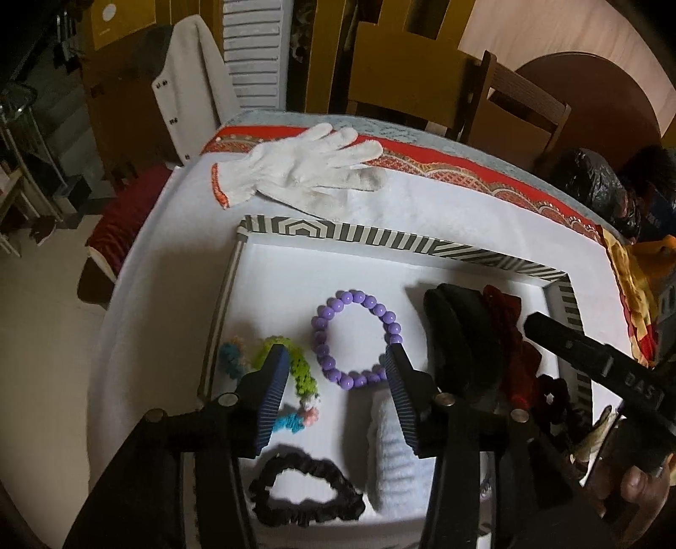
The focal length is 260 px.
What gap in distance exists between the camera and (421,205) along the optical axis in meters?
0.26

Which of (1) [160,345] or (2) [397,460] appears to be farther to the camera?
(1) [160,345]

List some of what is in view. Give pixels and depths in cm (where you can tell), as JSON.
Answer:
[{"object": "black scrunchie", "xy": [304, 490], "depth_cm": 12.9}, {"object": "purple bead bracelet", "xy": [357, 338]}, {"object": "striped tray", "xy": [423, 247], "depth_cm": 19.7}]

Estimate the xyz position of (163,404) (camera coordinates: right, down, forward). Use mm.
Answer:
(-126, 87, 140)

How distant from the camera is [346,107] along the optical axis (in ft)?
2.30

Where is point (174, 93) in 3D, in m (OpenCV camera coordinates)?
(-0.432, -0.502, 0.439)

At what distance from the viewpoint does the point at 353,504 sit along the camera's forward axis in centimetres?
12.0

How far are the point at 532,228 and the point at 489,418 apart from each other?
33.8cm

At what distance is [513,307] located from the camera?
19.2 centimetres

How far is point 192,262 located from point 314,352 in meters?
0.13

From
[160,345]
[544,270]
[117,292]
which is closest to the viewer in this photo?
[160,345]

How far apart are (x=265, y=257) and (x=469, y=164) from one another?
326mm

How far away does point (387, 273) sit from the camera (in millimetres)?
210

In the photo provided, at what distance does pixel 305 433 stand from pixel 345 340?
0.233 ft

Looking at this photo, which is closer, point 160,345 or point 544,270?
point 160,345

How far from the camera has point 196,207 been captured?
0.718 feet

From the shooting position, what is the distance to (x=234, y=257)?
0.541 feet

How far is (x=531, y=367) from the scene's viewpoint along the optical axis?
0.556 feet
